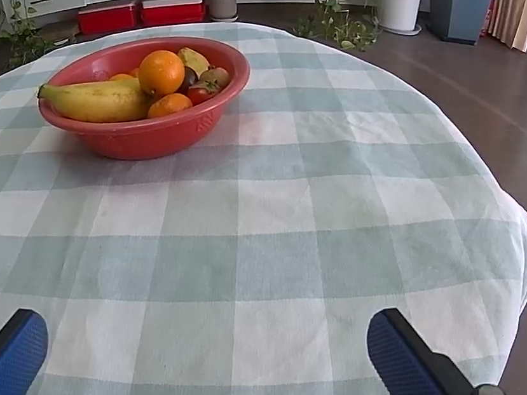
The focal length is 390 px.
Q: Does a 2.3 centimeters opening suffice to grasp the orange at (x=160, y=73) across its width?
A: no
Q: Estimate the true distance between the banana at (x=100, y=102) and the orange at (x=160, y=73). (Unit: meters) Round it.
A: about 0.05 meters
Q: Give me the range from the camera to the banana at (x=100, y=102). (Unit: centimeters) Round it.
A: about 29 centimeters
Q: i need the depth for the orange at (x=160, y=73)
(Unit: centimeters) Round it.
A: about 30 centimeters
